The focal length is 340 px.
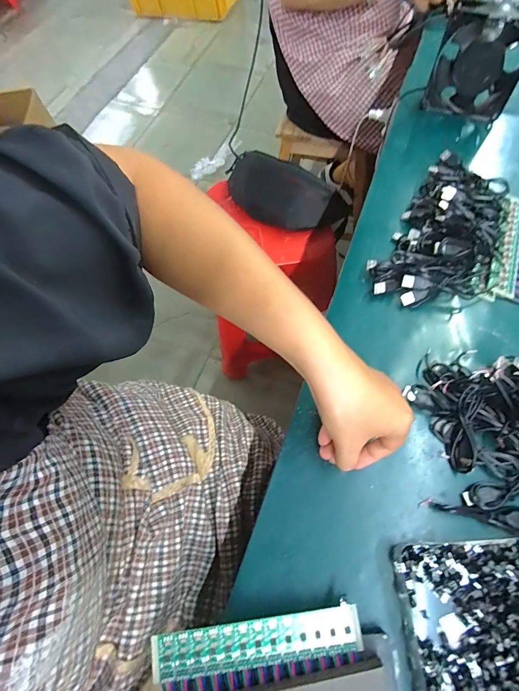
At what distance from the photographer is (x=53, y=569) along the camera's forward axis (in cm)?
20.2

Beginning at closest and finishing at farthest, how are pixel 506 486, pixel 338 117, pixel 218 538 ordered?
pixel 506 486 → pixel 218 538 → pixel 338 117

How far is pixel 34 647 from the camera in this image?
0.622ft

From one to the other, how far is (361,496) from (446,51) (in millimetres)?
630

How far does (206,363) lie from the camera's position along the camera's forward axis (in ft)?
3.88

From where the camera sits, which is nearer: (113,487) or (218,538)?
(113,487)

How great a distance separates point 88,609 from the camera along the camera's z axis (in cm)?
23.3

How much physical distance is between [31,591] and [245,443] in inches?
10.94

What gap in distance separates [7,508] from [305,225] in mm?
703

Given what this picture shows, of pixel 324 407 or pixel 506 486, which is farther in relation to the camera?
pixel 506 486

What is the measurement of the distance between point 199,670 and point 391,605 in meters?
0.16

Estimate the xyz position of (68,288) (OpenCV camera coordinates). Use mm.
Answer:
(-110, -32, 208)

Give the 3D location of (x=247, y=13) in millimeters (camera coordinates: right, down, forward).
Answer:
(-62, -1893, 2127)

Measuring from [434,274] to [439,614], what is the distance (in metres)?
0.35

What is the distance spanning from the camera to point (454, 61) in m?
0.52

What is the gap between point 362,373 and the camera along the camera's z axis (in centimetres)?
26.0

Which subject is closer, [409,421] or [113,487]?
[409,421]

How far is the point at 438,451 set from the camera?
33.4 centimetres

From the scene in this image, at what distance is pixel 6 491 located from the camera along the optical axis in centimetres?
18.9

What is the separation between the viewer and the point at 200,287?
0.27 m

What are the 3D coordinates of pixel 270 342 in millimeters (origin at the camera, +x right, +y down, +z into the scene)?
(9, -1, 269)

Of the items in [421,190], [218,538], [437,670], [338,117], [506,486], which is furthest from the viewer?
[338,117]

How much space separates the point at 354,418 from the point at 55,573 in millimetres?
220
